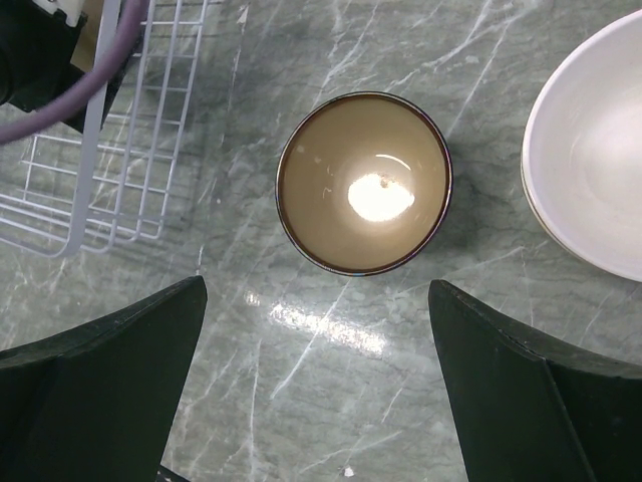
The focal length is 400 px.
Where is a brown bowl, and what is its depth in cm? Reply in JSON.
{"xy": [364, 176], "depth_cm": 28.6}
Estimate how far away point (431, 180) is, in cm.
24.7
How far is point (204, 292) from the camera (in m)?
0.151
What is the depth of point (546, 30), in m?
0.255
